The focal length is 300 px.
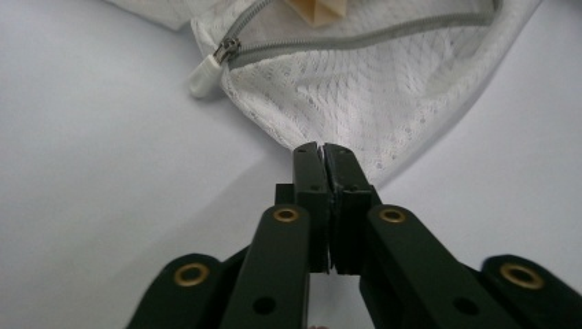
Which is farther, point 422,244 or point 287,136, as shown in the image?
point 287,136

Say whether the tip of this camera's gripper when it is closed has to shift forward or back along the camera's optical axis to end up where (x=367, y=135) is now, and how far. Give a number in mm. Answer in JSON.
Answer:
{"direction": "forward", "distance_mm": 57}

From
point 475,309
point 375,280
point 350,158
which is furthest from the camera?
point 350,158

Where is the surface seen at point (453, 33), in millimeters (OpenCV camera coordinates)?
(116, -94, 212)

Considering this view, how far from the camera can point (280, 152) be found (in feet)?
0.553

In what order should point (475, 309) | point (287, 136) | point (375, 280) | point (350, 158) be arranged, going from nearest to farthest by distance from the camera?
point (475, 309) → point (375, 280) → point (350, 158) → point (287, 136)

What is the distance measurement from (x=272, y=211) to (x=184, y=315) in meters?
0.033

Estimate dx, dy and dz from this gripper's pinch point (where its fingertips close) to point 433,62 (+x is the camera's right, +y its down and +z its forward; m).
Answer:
(0.087, -0.072, 0.091)

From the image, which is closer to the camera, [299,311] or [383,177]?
[299,311]

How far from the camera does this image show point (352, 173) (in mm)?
90

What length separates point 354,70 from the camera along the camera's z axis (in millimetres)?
179

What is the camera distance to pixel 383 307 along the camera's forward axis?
2.76 inches

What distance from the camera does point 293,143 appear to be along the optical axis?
0.515 ft

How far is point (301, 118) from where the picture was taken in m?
0.161

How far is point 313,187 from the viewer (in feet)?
0.278

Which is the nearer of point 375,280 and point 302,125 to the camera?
point 375,280

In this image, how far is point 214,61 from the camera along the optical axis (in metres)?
0.139

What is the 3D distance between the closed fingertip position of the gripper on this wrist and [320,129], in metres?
0.056

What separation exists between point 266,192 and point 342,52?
9.4 centimetres

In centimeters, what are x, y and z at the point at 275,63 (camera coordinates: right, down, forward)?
(-0.8, -5.3, 15.7)

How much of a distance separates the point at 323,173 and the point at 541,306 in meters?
0.057

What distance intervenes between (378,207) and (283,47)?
0.109 metres

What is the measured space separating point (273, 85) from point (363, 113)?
0.054 metres

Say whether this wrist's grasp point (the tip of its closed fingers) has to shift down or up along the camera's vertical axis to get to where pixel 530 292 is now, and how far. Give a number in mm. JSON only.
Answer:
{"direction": "down", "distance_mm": 21}

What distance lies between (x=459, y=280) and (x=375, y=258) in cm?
2.2

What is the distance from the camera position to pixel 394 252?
0.061 m

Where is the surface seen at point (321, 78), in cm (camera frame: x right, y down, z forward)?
(1.7, -4.9, 16.8)
